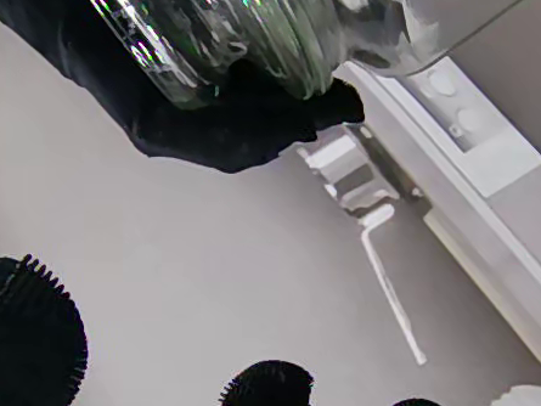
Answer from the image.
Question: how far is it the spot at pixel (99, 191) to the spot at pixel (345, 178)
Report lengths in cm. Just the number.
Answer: 20.4

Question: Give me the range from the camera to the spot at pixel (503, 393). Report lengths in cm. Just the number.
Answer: 43.6

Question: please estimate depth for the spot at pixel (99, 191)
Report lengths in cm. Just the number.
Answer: 56.2

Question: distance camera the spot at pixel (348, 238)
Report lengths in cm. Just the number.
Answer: 50.6

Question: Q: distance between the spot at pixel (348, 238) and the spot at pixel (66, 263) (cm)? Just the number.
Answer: 22.5

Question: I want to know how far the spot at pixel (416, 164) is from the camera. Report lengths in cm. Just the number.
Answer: 52.5

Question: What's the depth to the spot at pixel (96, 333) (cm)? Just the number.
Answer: 50.4

